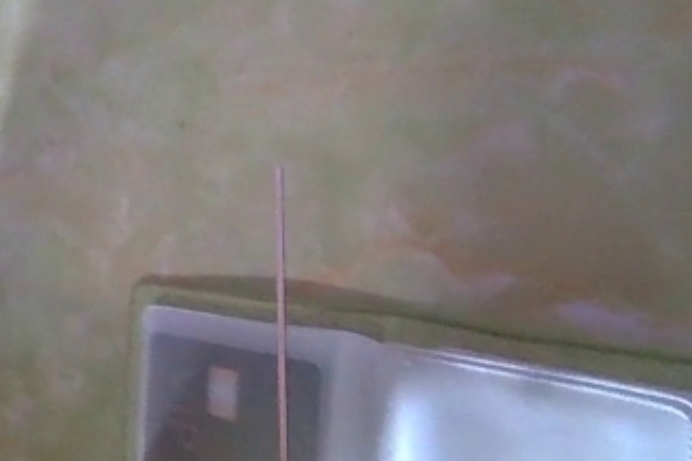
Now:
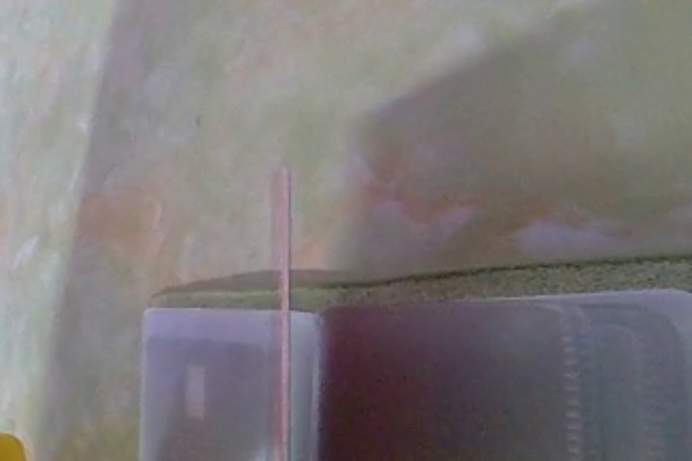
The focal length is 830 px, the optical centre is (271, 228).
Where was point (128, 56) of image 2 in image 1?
[72, 30]
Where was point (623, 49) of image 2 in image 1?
[667, 185]
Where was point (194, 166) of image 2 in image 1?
[176, 169]
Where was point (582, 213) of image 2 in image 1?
[622, 302]
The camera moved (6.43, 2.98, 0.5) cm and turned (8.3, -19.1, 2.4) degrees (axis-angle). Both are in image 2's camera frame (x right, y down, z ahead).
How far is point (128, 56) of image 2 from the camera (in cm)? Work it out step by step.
Match in image 1: (72, 30)
Lens distortion: small
Without the rotation = (72, 30) rotated by (-8.3, 19.1, -2.4) degrees = (349, 160)
Disparity in x = 349 - 128 = 221 px
Pixels from centre = 349 - 271 = 78 px
Depth = (focal length * move right - pixels from centre * move ahead) / disparity = (830 * 6.43 - 78 * 0.5) / 221 = (5336.9 - 39) / 221 = 5297.9 / 221 = 24.0 cm
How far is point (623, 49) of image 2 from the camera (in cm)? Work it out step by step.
Match in image 1: (667, 185)
Lens distortion: small
Without the rotation = (667, 185) rotated by (-8.3, 19.1, -2.4) degrees = (1091, 283)
Disparity in x = 1091 - 623 = 468 px
Pixels from centre = 1091 - 271 = 820 px
Depth = (focal length * move right - pixels from centre * move ahead) / disparity = (830 * 6.43 - 820 * 0.5) / 468 = (5336.9 - 410) / 468 = 4926.9 / 468 = 10.5 cm
